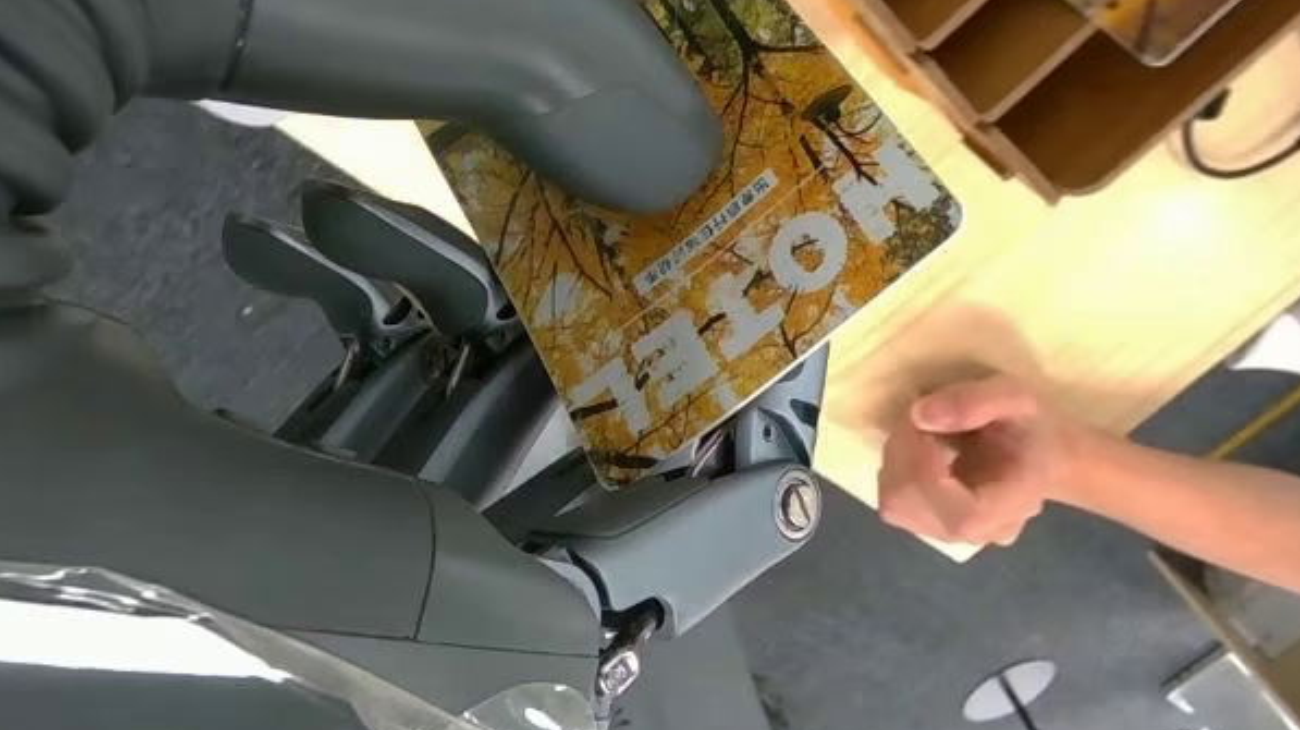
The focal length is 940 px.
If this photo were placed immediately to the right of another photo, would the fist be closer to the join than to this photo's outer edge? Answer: No
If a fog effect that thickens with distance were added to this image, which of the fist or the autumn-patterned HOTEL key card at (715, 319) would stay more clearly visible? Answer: The autumn-patterned HOTEL key card
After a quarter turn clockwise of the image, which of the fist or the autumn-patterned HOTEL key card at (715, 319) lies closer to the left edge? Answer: The fist
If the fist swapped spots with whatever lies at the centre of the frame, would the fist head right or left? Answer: Left
